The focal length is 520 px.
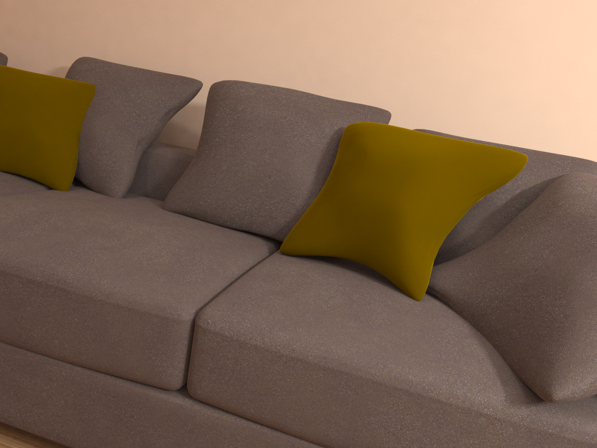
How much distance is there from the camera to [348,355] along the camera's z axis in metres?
1.16

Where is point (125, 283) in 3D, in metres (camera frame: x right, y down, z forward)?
(-0.44, 0.15, 1.30)

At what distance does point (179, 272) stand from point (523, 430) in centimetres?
91

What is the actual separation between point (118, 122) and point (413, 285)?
56.4 inches

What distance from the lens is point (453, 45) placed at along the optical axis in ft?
7.61

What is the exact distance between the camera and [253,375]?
1.22 metres

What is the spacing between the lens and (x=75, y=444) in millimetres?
1400

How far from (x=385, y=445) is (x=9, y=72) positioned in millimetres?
2127

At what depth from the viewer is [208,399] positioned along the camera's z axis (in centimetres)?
127

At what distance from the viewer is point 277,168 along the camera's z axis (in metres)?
1.87

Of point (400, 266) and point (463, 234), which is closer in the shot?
point (400, 266)

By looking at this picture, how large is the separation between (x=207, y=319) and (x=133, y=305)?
0.63ft

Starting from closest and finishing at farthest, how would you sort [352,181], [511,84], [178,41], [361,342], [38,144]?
1. [361,342]
2. [352,181]
3. [38,144]
4. [511,84]
5. [178,41]

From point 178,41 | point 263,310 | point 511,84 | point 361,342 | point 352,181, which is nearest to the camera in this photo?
point 361,342

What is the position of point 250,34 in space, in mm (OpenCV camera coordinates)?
(-236, -931, 2537)

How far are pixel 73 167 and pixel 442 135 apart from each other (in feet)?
4.91

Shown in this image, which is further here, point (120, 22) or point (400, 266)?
point (120, 22)

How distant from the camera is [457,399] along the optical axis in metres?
1.10

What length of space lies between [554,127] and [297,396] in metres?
1.77

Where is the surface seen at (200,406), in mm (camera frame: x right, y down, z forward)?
(-244, 454, 1285)

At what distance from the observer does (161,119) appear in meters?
2.25

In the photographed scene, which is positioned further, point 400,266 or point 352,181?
point 352,181

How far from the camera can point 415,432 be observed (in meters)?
1.14
